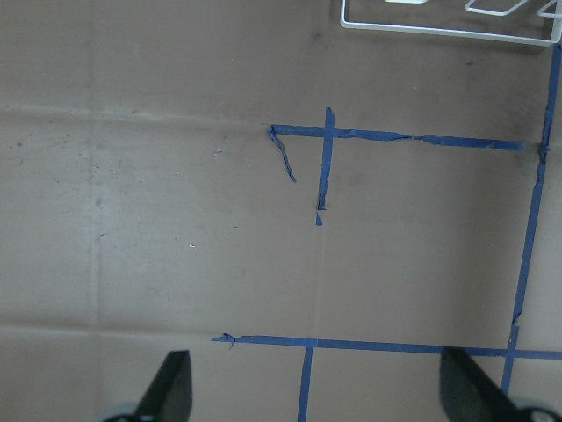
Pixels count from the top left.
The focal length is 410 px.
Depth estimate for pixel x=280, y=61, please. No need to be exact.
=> 0.43 metres.
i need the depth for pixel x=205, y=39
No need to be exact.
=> 0.42 metres.
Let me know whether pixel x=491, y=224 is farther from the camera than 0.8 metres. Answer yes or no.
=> No.
